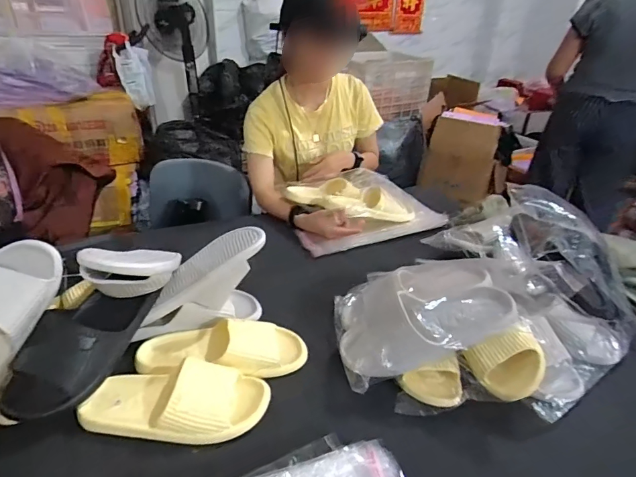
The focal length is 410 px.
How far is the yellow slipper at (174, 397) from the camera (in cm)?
57.0
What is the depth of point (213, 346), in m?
0.629
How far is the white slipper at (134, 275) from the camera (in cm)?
66.0
